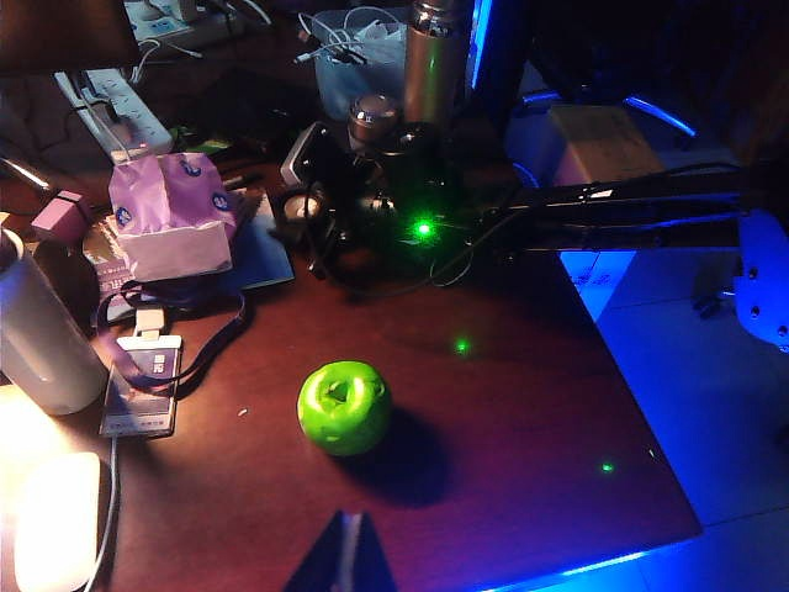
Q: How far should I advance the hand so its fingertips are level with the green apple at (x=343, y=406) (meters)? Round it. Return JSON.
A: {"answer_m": 0.30}
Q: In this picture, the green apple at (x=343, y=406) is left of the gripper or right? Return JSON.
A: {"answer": "left"}
